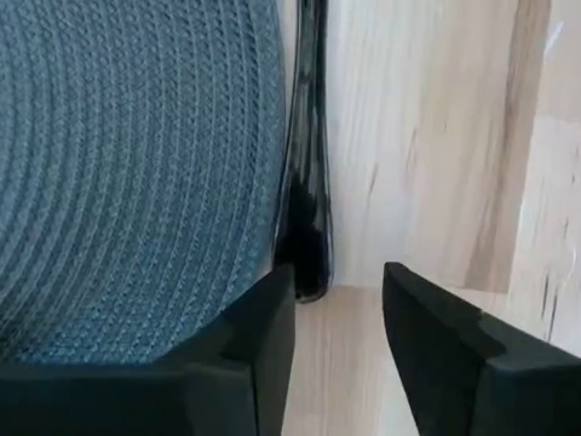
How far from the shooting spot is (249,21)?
128 mm

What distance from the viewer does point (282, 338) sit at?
0.083 metres

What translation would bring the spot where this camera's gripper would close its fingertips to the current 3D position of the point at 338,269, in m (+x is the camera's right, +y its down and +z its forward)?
(0.004, -0.001, 0.030)

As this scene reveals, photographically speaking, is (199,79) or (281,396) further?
(199,79)

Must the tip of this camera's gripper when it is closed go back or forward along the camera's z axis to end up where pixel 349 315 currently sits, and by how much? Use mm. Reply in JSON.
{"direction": "forward", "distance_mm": 32}

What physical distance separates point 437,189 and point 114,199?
112 mm

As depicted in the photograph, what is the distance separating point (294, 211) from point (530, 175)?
0.308 ft

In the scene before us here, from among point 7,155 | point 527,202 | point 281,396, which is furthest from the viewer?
point 527,202

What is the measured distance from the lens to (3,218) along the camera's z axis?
0.124 metres

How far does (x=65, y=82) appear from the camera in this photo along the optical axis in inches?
4.86

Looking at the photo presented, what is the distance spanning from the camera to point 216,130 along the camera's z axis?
0.128m

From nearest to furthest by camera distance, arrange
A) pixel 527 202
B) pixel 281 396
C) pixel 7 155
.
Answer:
pixel 281 396
pixel 7 155
pixel 527 202

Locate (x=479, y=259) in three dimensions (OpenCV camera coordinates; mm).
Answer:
(72, 16, 147)

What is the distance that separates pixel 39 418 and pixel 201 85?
0.363 feet

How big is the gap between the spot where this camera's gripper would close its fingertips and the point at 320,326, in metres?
0.036

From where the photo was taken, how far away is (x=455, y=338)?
64 millimetres

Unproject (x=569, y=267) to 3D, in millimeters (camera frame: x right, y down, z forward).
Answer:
(110, 19, 151)

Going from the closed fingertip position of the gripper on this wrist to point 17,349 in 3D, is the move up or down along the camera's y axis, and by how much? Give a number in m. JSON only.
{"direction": "down", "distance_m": 0.023}

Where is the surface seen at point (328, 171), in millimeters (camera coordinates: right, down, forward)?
(13, -16, 136)

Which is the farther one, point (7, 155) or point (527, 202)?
point (527, 202)

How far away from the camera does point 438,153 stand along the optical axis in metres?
0.143

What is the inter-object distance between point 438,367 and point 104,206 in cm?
10.7

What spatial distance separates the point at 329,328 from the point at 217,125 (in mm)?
80

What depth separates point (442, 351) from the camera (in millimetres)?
68

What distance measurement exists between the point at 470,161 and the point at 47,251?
0.490ft

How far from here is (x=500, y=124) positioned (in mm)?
146
